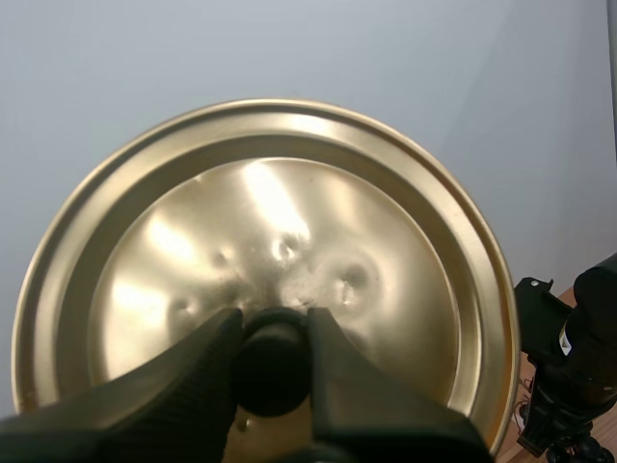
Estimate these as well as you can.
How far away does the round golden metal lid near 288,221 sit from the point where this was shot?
About 139 millimeters.
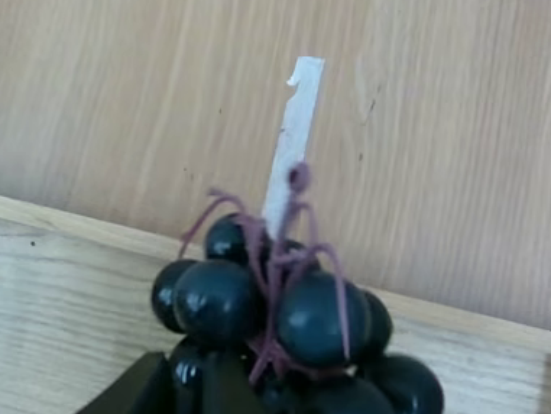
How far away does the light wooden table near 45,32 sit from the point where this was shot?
About 242 millimeters.
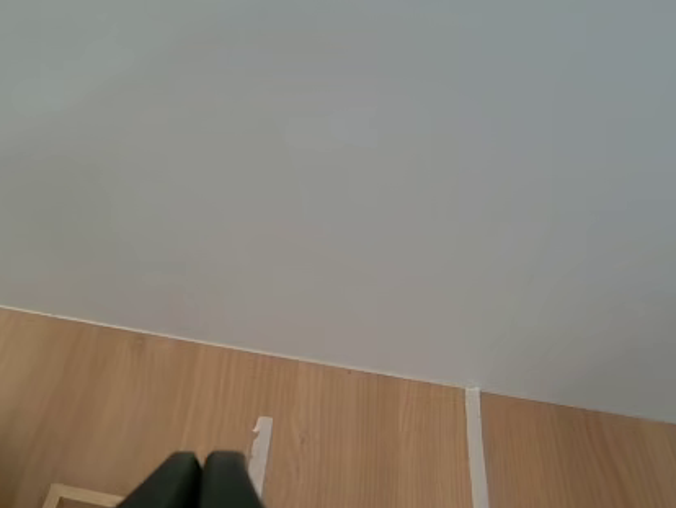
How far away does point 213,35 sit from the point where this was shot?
About 327 millimeters.
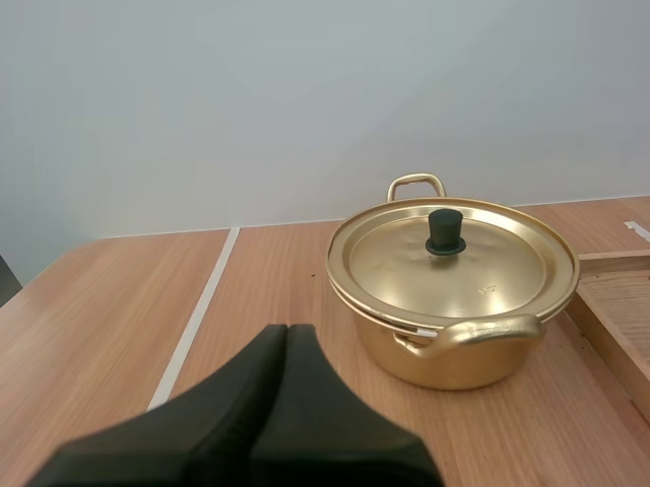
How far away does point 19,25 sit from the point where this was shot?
About 392 millimeters.
